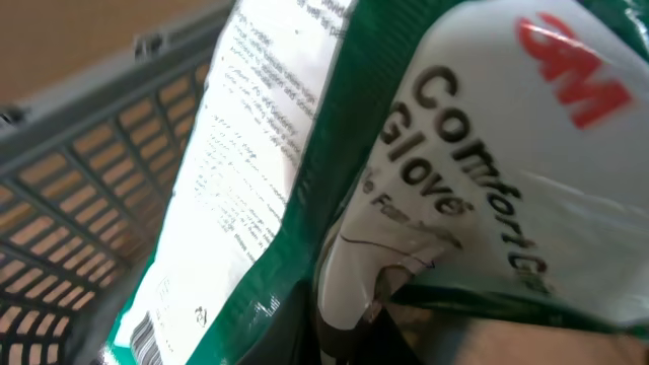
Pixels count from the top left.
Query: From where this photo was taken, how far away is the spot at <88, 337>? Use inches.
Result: 14.0 in
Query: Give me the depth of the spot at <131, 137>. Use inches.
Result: 10.8 in
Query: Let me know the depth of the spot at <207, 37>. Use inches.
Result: 11.0 in
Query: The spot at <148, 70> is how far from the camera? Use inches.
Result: 9.9 in
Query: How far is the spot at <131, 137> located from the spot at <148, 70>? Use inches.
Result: 2.4 in
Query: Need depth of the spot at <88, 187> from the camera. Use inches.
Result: 10.6 in
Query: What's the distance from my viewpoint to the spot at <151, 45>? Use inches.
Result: 9.9 in
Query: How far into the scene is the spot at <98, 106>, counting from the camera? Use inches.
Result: 9.3 in
